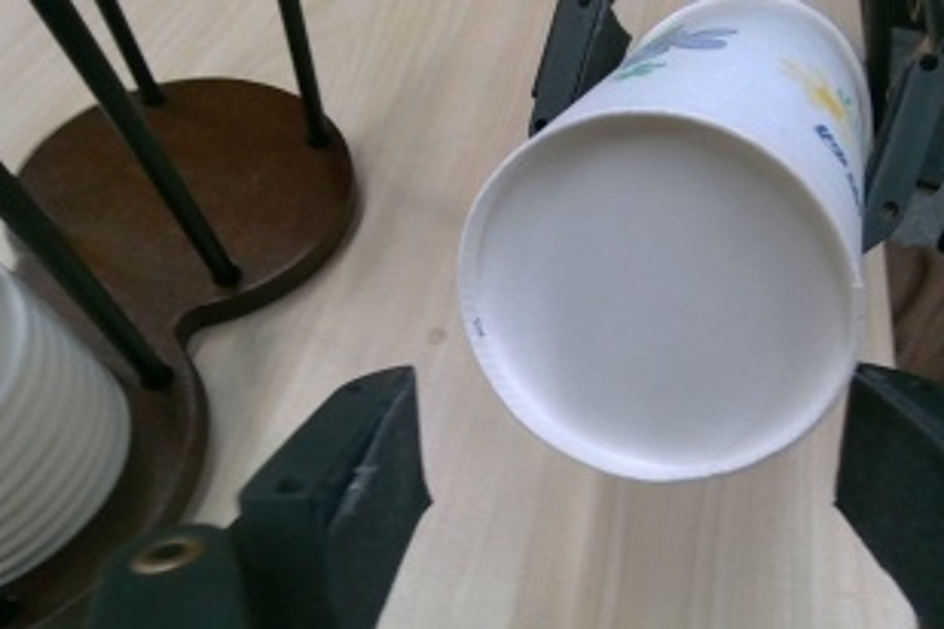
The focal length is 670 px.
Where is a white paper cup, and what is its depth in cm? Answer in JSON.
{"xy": [664, 297], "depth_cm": 8.8}
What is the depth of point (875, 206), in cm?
12.7
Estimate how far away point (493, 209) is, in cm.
9.0
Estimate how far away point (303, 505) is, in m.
0.07
